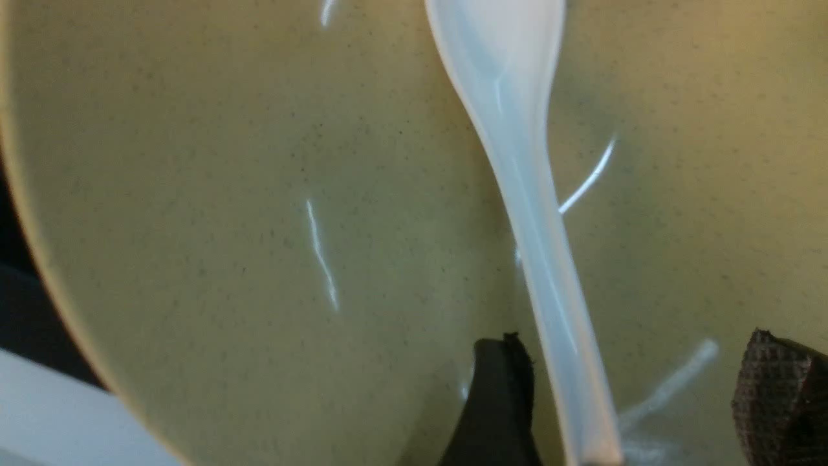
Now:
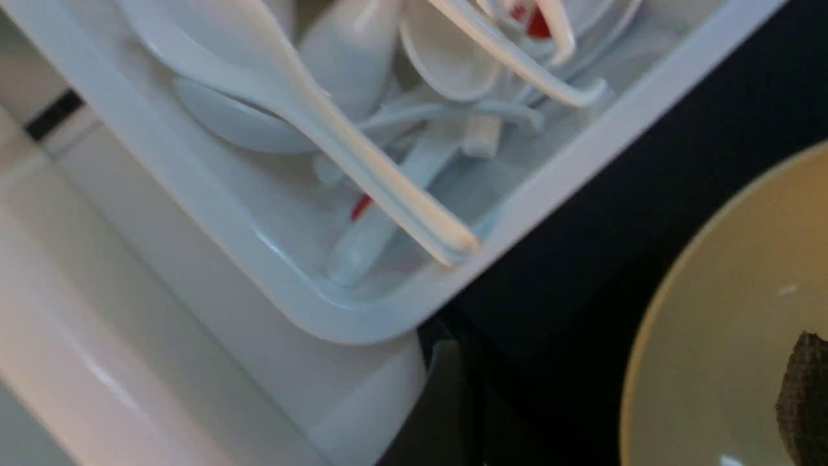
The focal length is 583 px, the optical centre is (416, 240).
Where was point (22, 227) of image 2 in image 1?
out of view
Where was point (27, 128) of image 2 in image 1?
out of view
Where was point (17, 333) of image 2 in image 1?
out of view
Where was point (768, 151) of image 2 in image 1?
out of view
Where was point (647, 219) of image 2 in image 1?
out of view
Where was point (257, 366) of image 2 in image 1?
out of view
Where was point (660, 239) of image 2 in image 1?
out of view
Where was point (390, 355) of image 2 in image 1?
out of view
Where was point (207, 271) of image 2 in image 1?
out of view
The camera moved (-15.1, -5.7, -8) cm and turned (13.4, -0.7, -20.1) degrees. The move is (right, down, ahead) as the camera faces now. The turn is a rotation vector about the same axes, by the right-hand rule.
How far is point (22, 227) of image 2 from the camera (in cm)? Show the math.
In image 1: out of view, so can't triangulate
Depth by eye: about 27.1 cm
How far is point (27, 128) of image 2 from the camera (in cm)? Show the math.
In image 1: out of view, so can't triangulate
Depth by eye: about 27.4 cm
